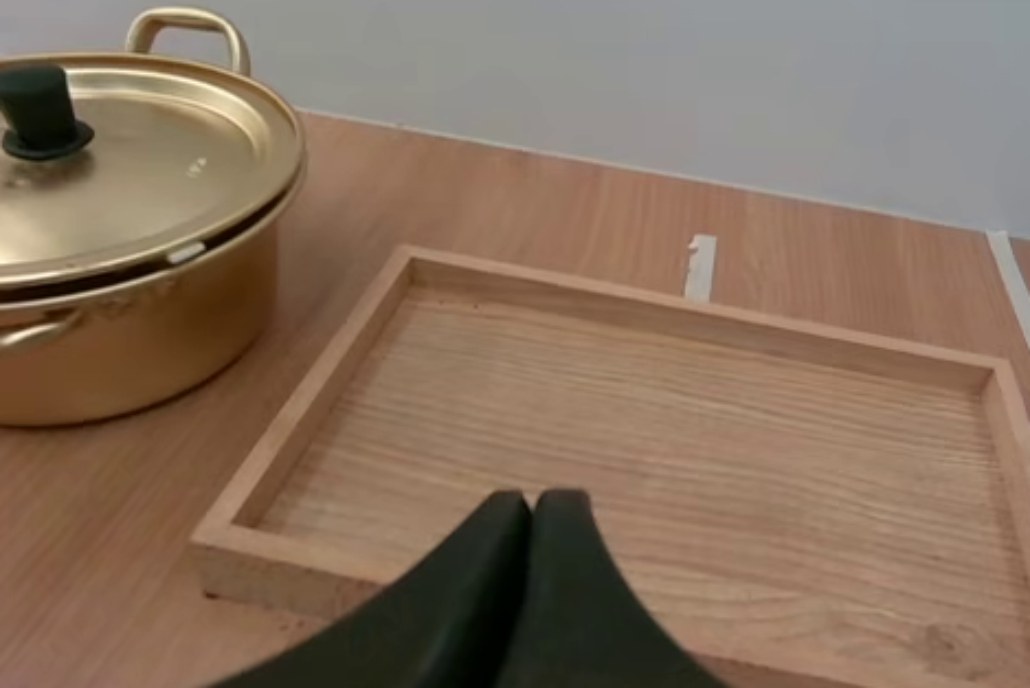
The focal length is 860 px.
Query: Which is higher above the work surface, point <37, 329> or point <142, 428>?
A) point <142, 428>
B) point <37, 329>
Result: B) point <37, 329>
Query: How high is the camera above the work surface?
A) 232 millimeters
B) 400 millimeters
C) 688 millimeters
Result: A) 232 millimeters
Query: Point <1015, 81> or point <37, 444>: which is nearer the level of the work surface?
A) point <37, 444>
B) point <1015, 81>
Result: A) point <37, 444>
